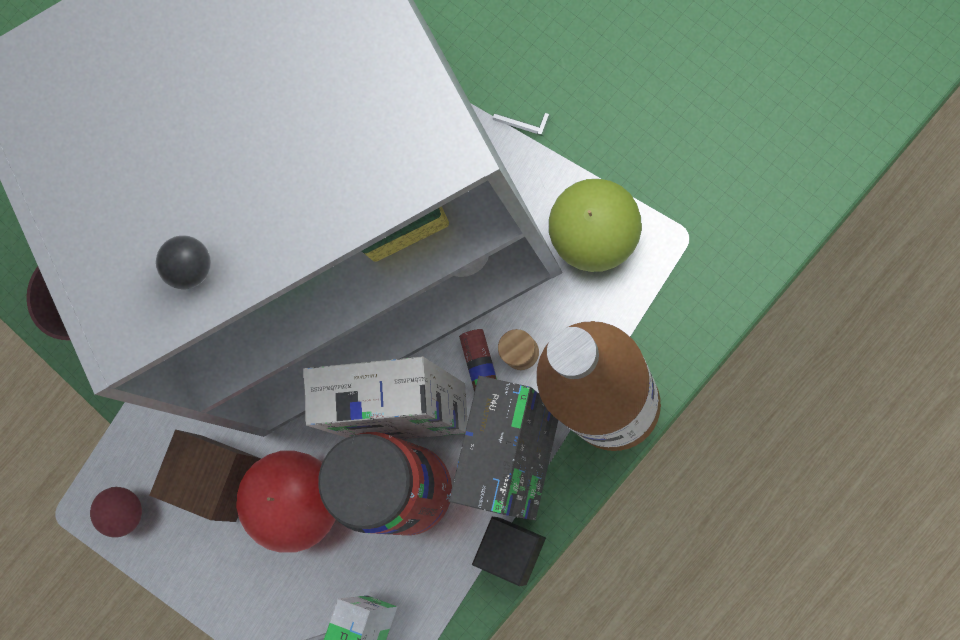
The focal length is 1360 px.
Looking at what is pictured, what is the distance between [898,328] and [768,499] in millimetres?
318

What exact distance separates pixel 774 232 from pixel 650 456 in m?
0.97

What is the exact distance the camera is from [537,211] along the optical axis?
3.788 ft

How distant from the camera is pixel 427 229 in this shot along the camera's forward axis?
0.98 meters

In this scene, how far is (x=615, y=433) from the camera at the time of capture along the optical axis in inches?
38.28

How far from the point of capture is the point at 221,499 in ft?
3.63

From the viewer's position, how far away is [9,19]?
1283 millimetres

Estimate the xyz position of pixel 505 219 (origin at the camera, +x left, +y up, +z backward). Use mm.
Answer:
(-19, 73, -988)

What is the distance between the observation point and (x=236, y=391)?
1004 mm

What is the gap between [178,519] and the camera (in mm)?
1167

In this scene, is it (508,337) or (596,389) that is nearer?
(596,389)

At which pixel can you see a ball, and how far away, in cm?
[183, 262], 82.8 cm

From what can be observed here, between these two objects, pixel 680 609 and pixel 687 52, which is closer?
pixel 687 52

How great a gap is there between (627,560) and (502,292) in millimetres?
984

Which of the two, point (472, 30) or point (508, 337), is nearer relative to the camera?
point (508, 337)

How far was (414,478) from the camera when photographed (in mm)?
1003

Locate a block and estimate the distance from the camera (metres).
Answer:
(508,551), 1.069 metres

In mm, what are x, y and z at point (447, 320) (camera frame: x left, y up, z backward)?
(27, 0, -1143)

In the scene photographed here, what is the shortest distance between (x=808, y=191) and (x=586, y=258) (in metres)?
0.20
